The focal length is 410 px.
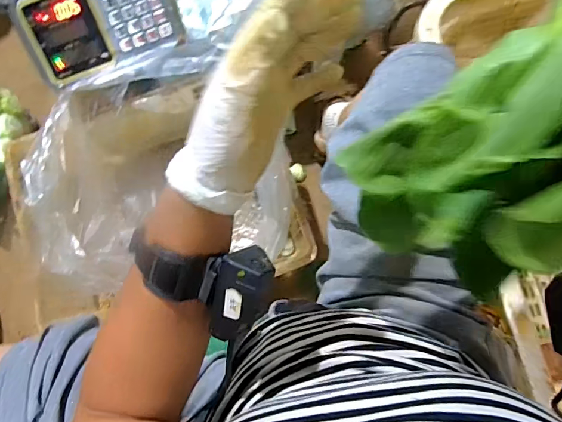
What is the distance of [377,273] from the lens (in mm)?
473

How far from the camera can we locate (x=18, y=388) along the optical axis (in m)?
0.431

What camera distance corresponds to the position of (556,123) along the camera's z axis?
0.689 feet

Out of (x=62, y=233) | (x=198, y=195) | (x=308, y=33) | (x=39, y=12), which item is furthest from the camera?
(x=39, y=12)

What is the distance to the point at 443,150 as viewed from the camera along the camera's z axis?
0.256 meters

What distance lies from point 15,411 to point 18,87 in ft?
2.922

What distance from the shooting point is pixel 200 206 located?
0.259 meters

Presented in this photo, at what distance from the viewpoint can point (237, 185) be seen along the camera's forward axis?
0.866 ft

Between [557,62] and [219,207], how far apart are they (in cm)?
18.9

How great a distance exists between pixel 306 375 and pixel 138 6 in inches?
22.60

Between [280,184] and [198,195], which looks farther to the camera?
[280,184]

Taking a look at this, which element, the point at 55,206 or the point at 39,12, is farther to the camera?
the point at 39,12

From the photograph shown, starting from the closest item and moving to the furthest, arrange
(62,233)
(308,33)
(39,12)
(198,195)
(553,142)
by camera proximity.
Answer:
(553,142), (198,195), (308,33), (62,233), (39,12)

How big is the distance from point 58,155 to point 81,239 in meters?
0.121

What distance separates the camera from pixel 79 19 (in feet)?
1.956

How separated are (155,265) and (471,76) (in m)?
0.227

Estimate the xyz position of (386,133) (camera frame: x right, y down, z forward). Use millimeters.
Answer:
(63, -47, 267)

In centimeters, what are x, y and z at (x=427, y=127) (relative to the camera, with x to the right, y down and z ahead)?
(8.3, -4.8, 25.5)

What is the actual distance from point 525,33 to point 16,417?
573 mm

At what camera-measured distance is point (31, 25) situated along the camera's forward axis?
590 millimetres

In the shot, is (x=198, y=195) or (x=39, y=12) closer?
(x=198, y=195)

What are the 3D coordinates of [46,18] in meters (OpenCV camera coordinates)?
(-0.355, -0.289, 0.593)

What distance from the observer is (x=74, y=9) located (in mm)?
596
